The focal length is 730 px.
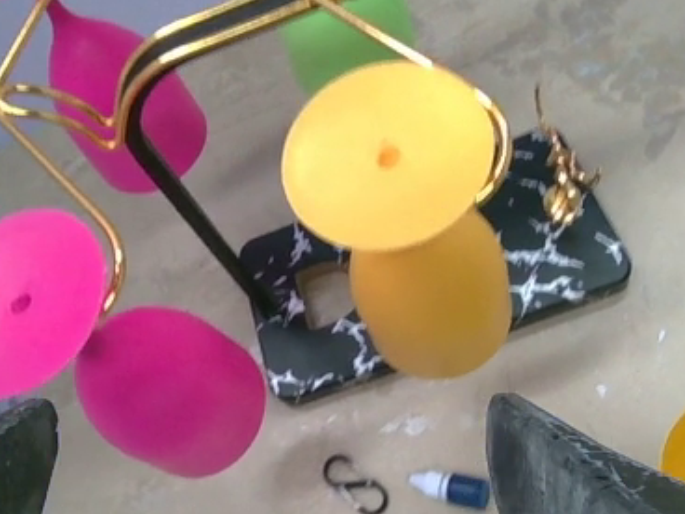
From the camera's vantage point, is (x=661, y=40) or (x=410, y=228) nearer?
(x=410, y=228)

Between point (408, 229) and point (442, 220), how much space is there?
0.45 inches

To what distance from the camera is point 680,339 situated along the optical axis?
48.3cm

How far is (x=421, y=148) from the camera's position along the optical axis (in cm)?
25.9

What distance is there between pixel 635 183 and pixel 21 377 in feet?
1.477

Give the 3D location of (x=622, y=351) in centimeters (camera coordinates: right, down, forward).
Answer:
(18.7, 6.3, 48.9)

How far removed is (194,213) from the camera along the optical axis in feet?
1.364

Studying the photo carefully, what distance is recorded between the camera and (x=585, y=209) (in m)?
0.521

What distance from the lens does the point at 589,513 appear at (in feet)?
0.317

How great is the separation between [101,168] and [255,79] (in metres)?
0.259

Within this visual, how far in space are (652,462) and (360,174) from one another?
0.314 meters

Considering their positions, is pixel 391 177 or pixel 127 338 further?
pixel 127 338

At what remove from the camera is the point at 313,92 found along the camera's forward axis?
465mm

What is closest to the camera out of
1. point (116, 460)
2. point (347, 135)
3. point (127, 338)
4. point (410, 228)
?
point (410, 228)

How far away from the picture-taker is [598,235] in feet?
1.672

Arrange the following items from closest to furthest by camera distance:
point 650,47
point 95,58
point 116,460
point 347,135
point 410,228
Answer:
point 410,228
point 347,135
point 95,58
point 116,460
point 650,47

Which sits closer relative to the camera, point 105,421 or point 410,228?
point 410,228

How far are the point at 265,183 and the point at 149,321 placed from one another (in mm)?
305

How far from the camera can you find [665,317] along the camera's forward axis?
49.2 cm

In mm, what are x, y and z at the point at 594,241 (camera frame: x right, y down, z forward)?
(174, -10, 508)

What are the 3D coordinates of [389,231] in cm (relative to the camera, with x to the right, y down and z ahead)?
(1.6, -0.8, 24.7)

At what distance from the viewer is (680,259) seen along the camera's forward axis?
1.666ft

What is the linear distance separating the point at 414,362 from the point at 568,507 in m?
0.263
